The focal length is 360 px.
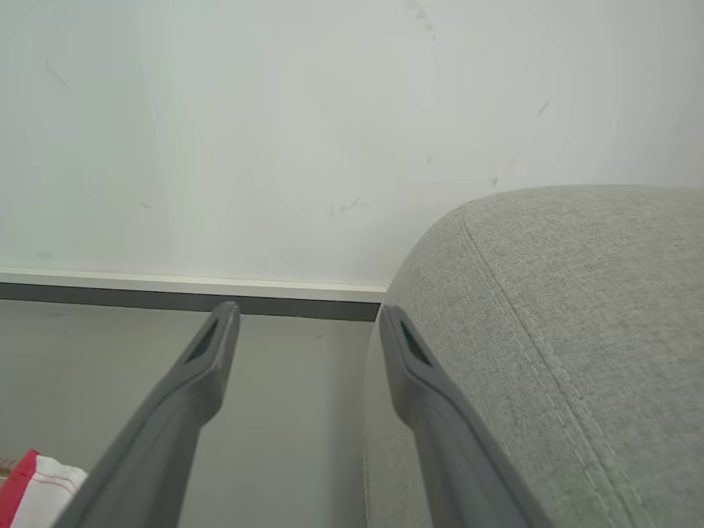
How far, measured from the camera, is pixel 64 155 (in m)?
0.460

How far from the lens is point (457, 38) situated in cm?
41.2

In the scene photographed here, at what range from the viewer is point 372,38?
0.408 m

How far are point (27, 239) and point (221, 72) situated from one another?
0.434 meters

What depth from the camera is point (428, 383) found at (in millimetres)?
78

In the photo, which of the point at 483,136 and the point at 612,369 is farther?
the point at 483,136

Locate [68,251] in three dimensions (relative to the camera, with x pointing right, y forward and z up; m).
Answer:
(-0.470, 0.543, 0.022)

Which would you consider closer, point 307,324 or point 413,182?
point 413,182

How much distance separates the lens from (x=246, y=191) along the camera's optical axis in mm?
498

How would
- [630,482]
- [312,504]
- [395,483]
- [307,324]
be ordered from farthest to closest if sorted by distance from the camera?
[307,324]
[312,504]
[395,483]
[630,482]

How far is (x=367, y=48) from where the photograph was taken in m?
0.413

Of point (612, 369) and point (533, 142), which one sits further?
point (533, 142)

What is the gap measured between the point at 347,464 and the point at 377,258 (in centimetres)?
29.4

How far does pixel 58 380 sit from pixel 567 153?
2.464ft

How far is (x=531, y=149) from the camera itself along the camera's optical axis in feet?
1.574

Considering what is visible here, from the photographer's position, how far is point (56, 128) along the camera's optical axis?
440mm

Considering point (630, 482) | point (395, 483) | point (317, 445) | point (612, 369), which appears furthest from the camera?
point (317, 445)

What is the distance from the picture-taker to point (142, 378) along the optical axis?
1.541 ft

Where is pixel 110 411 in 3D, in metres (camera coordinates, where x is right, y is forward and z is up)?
(-0.318, 0.421, -0.194)

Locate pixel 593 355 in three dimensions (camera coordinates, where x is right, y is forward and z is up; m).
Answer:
(0.087, 0.135, -0.033)

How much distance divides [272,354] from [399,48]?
1.425ft

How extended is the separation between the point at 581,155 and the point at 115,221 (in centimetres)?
65.2

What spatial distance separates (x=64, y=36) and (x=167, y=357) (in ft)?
1.407
